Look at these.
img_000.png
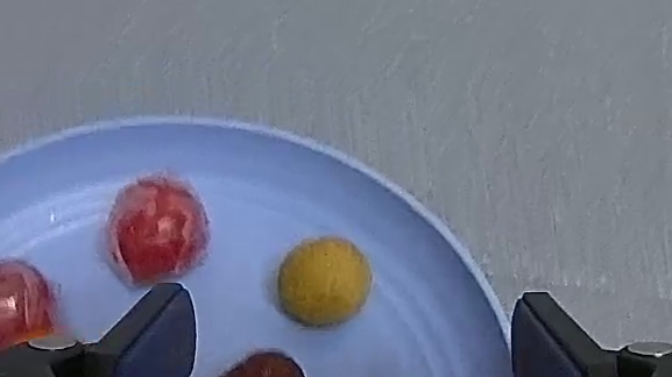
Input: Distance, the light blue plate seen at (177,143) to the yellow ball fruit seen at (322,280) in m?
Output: 0.068
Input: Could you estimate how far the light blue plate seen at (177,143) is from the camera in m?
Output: 0.277
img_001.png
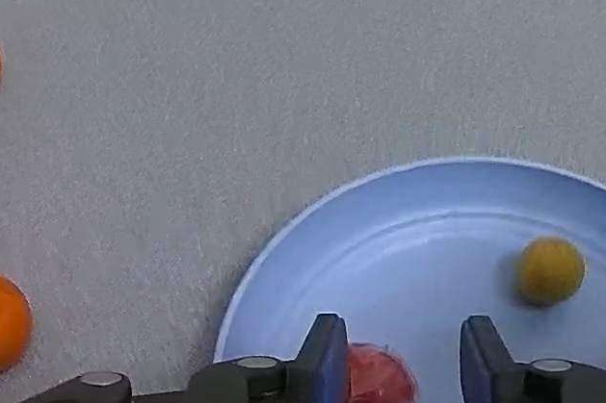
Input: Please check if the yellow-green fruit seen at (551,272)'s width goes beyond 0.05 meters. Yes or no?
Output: no
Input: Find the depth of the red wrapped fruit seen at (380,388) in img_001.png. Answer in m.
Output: 0.219
